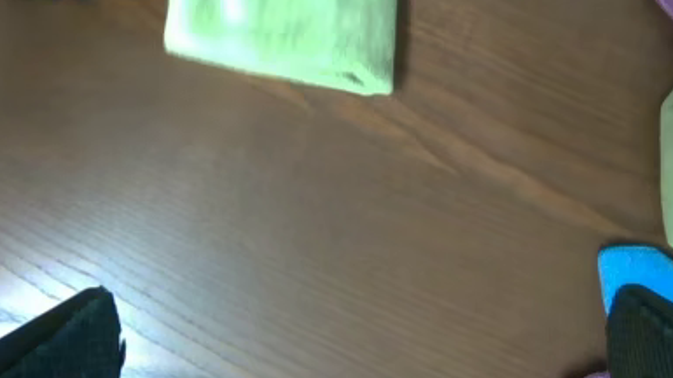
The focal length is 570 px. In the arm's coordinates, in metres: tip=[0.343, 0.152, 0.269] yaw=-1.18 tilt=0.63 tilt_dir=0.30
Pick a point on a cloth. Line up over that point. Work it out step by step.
Cloth: at (284, 4)
Where the gripper would land: (329, 261)
Gap right in the picture ≈ -0.032 m
Gap up in the picture ≈ 0.163 m
Picture right, in the arm's axes = (cos(yaw), sin(yaw)) = (cos(-1.18), sin(-1.18)) = (0.381, -0.925)
Picture up, in the arm's axes = (-sin(yaw), cos(yaw)) = (0.925, 0.381)
Move = gap right · picture right + gap up · picture up = -0.032 · (0.381, -0.925) + 0.163 · (0.925, 0.381) = (0.139, 0.092) m
Target = tip + move = (0.343, 0.152) + (0.139, 0.092) = (0.482, 0.244) m
Distance to move = √(0.139² + 0.092²) = 0.167 m
Lined up to begin with (within 0.02 m)? 0.167 ≥ 0.02, so no
